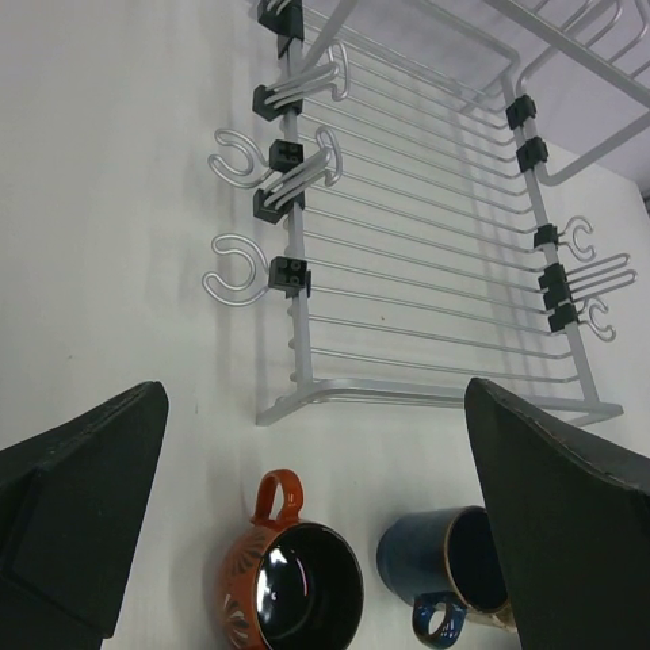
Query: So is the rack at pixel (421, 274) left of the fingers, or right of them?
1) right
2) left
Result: 1) right
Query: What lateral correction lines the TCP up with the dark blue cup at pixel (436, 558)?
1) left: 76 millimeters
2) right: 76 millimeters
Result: 2) right: 76 millimeters
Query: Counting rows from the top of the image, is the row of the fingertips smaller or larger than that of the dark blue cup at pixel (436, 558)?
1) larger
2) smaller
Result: 2) smaller
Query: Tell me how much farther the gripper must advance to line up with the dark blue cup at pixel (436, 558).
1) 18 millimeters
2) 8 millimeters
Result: 1) 18 millimeters
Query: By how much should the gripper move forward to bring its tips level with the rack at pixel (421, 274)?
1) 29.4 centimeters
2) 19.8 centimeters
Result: 1) 29.4 centimeters
